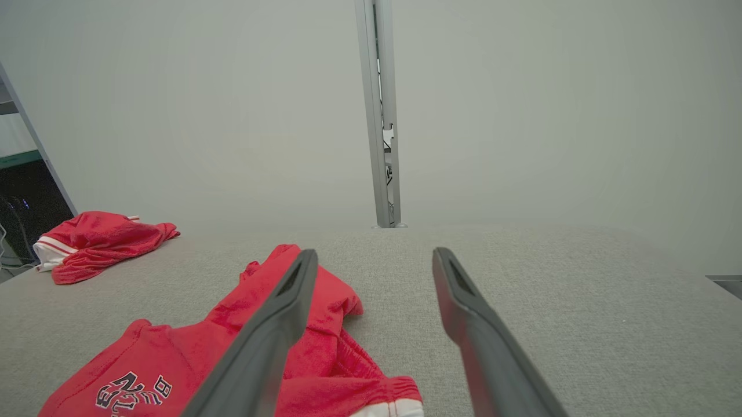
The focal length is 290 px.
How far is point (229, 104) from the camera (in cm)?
70.7
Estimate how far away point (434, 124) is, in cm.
68.0
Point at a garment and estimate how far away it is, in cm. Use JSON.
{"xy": [101, 238], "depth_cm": 42.8}
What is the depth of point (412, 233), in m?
0.46
